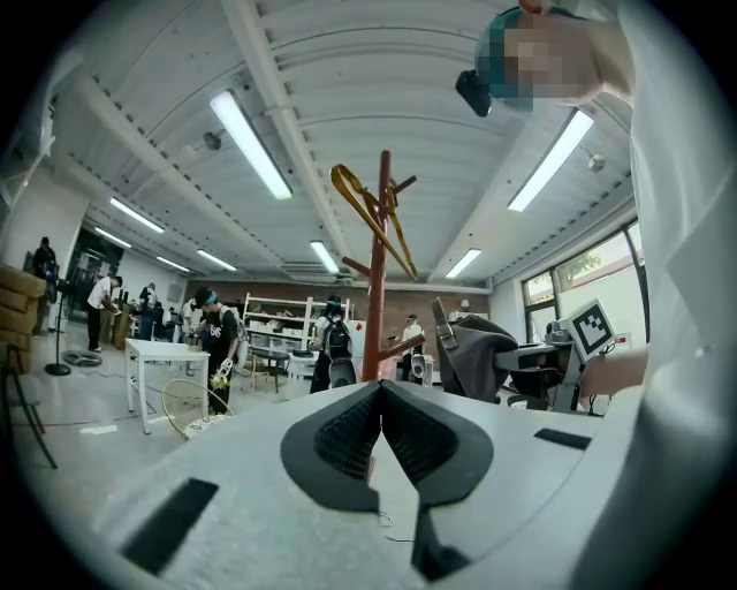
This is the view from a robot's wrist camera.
(1) Work out how far the point at (509,322) is from the camera's viewpoint.
Solution: 3.52 m.
(2) Depth reading at the point at (392,137)?
Solution: 1.30 m.
(3) Q: distance between the point at (392,137) and the point at (317,273)?
Solution: 3.65 m.
(4) I want to know how far the point at (335,261) is from the point at (525,318).
Solution: 4.73 m.
(5) Need the closer of the point at (276,300) and the point at (525,318) to the camera.
Solution: The point at (525,318).
(6) What depth does the camera see the point at (403,315) at?
Solution: 4.49 m.
